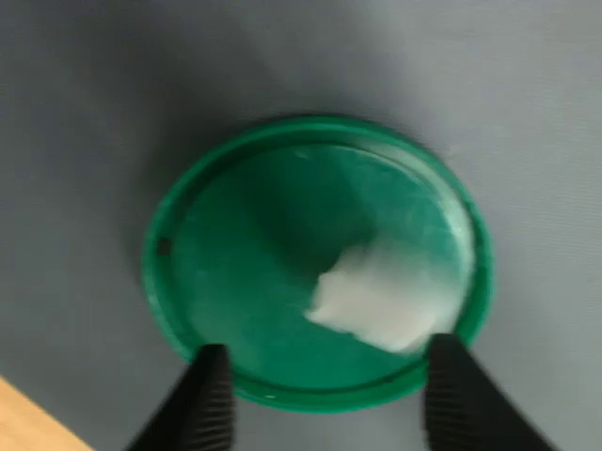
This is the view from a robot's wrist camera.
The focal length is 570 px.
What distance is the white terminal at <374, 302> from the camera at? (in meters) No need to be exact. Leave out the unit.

0.15

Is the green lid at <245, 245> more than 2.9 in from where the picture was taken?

yes

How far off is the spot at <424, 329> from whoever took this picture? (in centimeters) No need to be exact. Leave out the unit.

16

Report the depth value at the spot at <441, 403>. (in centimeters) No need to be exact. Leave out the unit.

11

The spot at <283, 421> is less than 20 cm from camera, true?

yes

